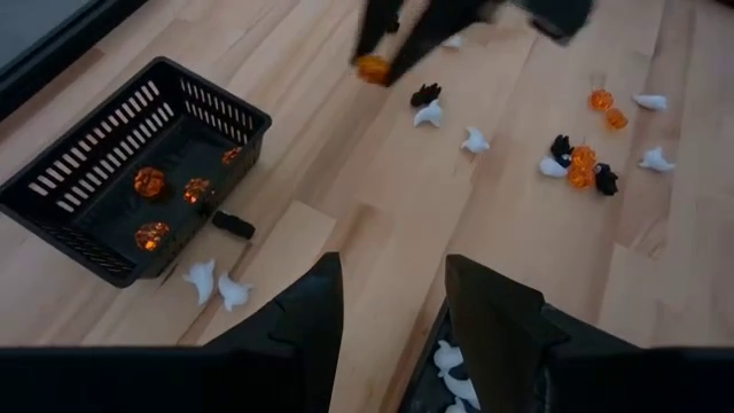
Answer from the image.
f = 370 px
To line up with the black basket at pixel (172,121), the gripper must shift left.
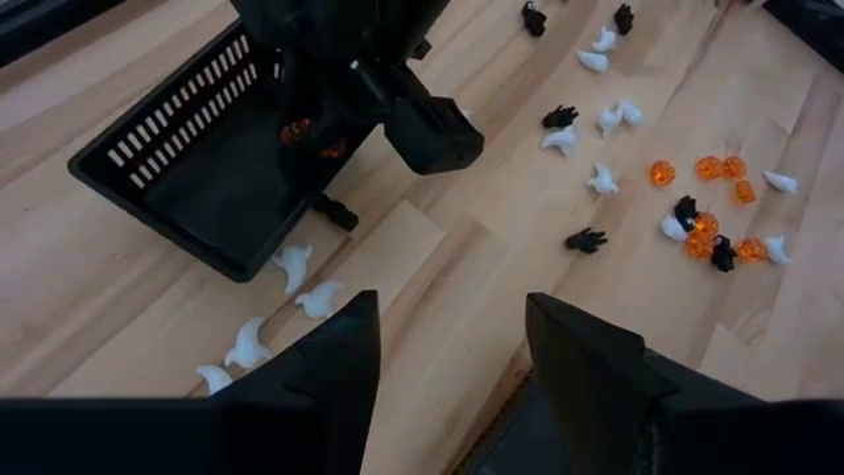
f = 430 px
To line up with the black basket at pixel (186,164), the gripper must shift left.
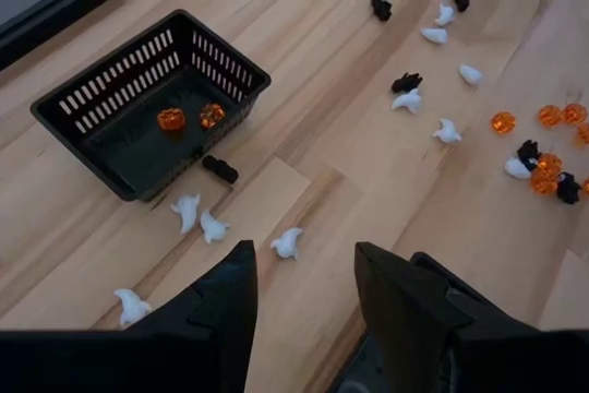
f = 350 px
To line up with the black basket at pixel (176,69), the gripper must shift left.
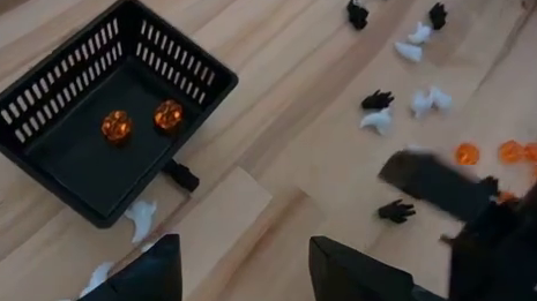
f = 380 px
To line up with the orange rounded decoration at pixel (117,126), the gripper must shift left.
